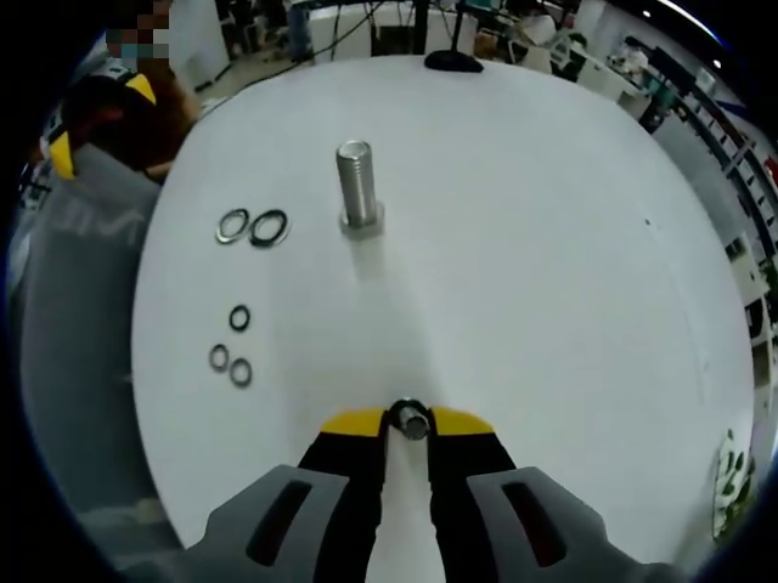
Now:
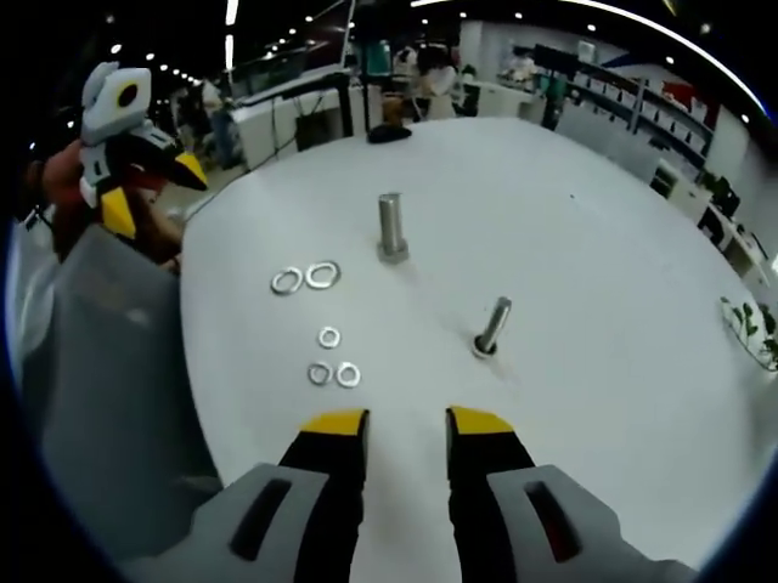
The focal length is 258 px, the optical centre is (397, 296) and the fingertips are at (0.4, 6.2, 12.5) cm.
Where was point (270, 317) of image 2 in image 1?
[202, 269]
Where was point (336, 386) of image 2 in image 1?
[229, 382]
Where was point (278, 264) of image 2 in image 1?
[237, 201]
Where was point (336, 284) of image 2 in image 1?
[279, 244]
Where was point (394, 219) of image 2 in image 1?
[361, 182]
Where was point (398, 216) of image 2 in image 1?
[368, 179]
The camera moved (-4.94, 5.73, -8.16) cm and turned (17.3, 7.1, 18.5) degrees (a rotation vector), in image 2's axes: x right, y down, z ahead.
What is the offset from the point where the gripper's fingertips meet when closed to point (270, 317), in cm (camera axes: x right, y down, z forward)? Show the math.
Same point in image 1: (202, 269)
Lens distortion: too large to triangulate
Depth by eye ≈ 21.7 cm
Right of the camera ≈ -11.7 cm
Down from the camera ≈ 2.0 cm
From the fingertips = (right, down, depth) - fingertips = (-11.7, 2.0, 21.7) - (0.4, 6.2, 12.5) = (-12.1, -4.2, 9.2) cm
Would the fingertips close on that exact spot? no
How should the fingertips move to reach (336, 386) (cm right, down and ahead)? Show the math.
Same point in image 1: (229, 382)
Lens distortion: too large to triangulate
Depth by eye ≈ 17.6 cm
Right of the camera ≈ -4.5 cm
Down from the camera ≈ 6.6 cm
From the fingertips = (right, down, depth) - fingertips = (-4.5, 6.6, 17.6) - (0.4, 6.2, 12.5) = (-4.9, 0.4, 5.1) cm
Would the fingertips close on that exact spot? no
